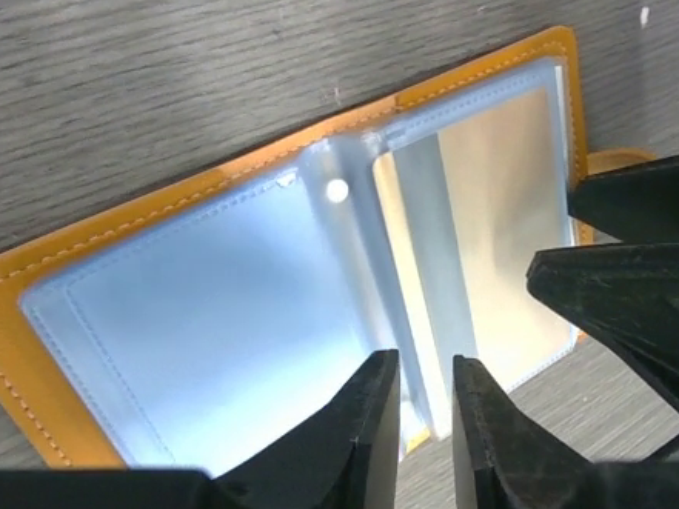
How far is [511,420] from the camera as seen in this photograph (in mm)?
98

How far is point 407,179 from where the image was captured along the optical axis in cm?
15.8

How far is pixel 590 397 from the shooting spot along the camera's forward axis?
0.241 m

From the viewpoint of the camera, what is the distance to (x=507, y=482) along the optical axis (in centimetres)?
7.2

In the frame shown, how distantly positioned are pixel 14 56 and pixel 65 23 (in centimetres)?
1.0

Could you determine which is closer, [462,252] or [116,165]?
[116,165]

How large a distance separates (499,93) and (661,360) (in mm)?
79

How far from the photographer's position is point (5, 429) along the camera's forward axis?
0.480ft

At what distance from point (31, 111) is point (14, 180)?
0.043 feet

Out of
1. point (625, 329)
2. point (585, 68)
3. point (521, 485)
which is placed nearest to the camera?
point (521, 485)

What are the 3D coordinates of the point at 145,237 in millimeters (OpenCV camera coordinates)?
(-39, -3, 142)

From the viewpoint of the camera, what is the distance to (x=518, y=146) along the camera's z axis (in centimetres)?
17.2

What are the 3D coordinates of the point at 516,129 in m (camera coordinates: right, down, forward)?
(0.046, -0.032, 0.169)

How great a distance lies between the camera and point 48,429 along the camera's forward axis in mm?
147

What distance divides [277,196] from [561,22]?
0.092m

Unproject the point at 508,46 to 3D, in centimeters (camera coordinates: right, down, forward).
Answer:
(4.4, -5.3, 16.9)

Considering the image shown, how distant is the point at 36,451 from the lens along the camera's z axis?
151mm

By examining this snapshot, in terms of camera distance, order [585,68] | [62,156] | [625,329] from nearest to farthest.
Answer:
[62,156], [625,329], [585,68]

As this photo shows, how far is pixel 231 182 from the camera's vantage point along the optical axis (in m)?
0.148

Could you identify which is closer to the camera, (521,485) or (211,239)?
(521,485)

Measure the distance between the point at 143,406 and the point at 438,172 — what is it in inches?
3.39
